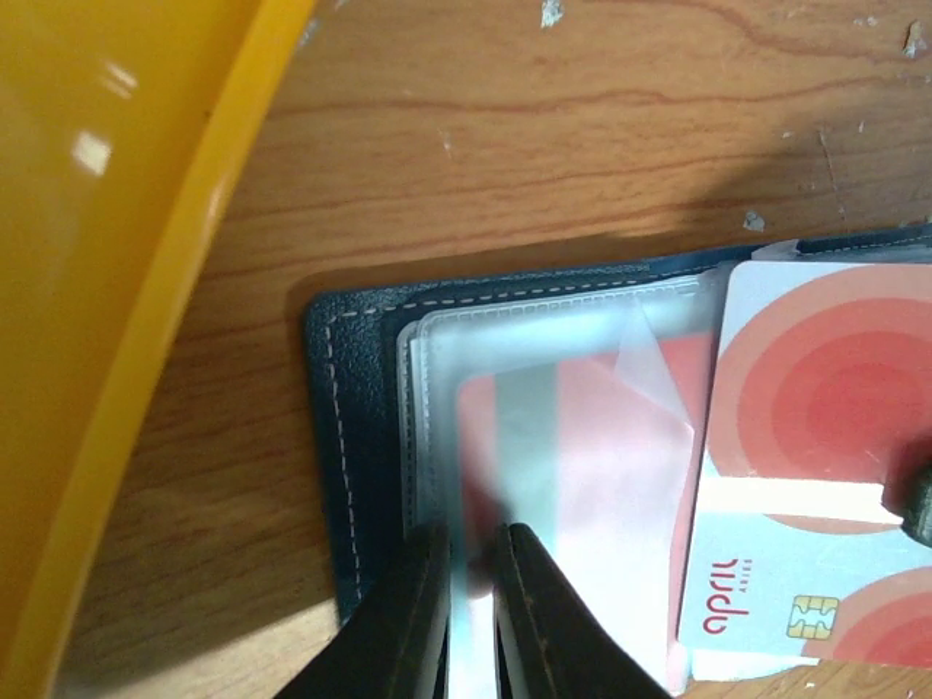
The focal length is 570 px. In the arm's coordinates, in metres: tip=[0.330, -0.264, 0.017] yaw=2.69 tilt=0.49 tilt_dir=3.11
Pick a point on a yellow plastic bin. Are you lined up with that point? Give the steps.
Yellow plastic bin: at (134, 102)
Going straight down, the gripper lands at: (469, 559)
Gap right in the image ≈ -0.041 m
Gap up in the image ≈ 0.070 m
Image right, in the arm's axes = (cos(yaw), sin(yaw)) = (cos(2.69), sin(2.69)) = (-0.900, 0.436)
Image up, in the arm's axes = (-sin(yaw), cos(yaw)) = (-0.436, -0.900)
Move = gap right · image right + gap up · image up = -0.041 · (-0.900, 0.436) + 0.070 · (-0.436, -0.900) = (0.006, -0.081) m
Goal = tip + move = (0.330, -0.264) + (0.006, -0.081) = (0.336, -0.345) m
Length of the move = √(0.006² + (-0.081)²) = 0.081 m
Lined up (within 0.02 m)? 0.081 ≥ 0.02, so no
